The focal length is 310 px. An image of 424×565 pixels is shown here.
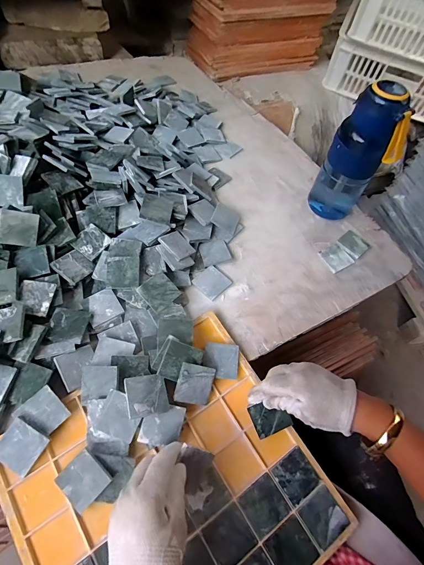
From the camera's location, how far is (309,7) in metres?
0.78

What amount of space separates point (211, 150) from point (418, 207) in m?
0.67

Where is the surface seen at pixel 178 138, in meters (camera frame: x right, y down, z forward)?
(-0.074, -0.312, 0.673)

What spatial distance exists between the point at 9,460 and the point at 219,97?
858 millimetres

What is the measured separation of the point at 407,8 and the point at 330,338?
761mm

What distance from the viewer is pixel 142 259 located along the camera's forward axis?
49.7 cm

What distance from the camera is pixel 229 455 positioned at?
393 millimetres

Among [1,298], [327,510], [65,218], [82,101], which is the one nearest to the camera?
[327,510]

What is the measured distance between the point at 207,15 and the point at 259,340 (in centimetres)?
90.4

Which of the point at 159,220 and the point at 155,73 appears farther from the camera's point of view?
the point at 155,73

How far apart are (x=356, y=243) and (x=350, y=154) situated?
156 mm

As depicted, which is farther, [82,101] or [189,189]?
[82,101]

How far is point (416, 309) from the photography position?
0.97 meters

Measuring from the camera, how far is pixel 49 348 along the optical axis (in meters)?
0.41

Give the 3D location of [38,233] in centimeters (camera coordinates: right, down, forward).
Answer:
(-26.3, -7.4, 47.1)

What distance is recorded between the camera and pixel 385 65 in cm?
81.3

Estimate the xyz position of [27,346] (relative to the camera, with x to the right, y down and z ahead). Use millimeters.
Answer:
(-238, 82, 402)

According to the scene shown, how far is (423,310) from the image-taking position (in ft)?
3.14

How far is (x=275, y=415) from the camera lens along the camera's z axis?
1.297 ft

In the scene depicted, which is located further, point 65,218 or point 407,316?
point 407,316

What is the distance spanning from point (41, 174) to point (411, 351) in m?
1.10

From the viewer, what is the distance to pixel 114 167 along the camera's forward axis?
0.55m

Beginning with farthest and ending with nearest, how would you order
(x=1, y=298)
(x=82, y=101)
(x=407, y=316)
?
1. (x=407, y=316)
2. (x=82, y=101)
3. (x=1, y=298)
